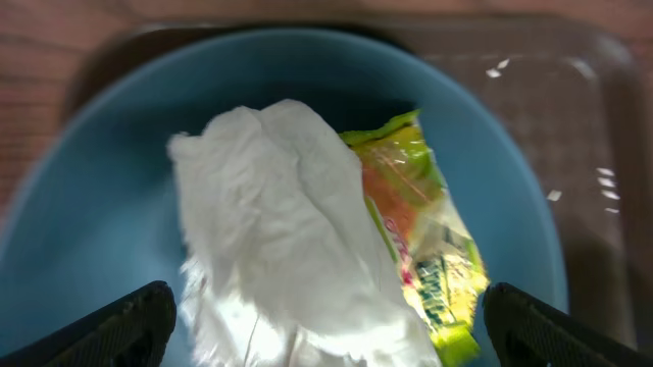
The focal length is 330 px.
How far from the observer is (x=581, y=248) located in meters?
0.189

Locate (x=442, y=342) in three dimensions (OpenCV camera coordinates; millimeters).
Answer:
(49, 68, 142)

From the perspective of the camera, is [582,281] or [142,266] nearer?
[142,266]

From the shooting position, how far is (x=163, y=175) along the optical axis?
0.141 metres

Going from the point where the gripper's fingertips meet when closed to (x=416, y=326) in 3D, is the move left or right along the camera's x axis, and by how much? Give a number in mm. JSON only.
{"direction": "right", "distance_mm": 31}

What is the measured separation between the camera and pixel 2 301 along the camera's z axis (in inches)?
4.00

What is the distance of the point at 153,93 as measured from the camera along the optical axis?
119mm

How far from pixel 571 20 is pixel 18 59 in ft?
0.920

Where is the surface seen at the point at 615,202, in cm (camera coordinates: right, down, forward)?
(17.0, 1.1, 19.4)

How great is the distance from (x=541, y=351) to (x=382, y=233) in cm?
6.6

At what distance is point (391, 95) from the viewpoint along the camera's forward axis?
0.139 meters

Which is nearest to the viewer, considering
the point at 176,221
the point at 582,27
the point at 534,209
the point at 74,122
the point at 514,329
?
the point at 514,329

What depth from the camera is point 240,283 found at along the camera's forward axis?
0.109 metres

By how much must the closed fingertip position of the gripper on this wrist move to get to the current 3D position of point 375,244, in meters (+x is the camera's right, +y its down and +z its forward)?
(0.017, -0.013, 0.021)

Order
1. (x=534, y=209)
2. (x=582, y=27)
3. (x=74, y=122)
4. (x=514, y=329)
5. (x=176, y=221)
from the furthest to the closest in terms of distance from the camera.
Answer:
(x=582, y=27), (x=176, y=221), (x=534, y=209), (x=74, y=122), (x=514, y=329)

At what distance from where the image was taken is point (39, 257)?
109mm

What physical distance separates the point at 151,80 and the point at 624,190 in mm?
254

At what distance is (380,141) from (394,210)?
2.8 centimetres

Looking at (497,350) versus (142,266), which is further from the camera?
(142,266)

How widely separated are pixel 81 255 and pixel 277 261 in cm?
7.5

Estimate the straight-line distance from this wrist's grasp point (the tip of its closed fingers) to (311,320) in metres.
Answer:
0.019

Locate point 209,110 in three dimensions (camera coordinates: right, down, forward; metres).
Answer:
(-0.049, -0.030, 0.136)

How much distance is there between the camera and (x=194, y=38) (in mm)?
159

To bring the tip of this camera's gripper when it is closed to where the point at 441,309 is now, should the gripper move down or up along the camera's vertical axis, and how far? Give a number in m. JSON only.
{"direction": "down", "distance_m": 0.019}

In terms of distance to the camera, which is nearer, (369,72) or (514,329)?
(514,329)

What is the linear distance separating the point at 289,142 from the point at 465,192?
0.084 metres

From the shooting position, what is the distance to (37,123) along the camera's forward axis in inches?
5.68
